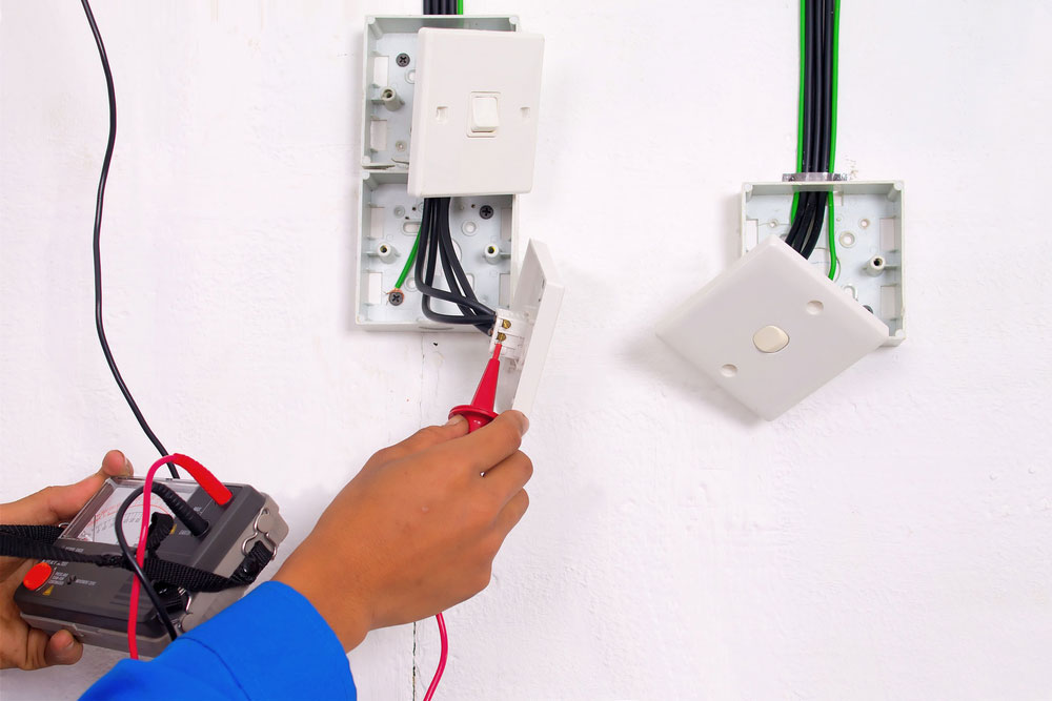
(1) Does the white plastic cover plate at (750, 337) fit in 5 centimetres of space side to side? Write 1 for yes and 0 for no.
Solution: 0
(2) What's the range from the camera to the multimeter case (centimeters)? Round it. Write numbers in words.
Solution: Thirty-nine centimetres.
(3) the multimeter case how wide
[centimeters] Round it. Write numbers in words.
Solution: Eight centimetres.
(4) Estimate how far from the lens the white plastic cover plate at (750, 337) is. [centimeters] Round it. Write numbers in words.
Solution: Forty-three centimetres.
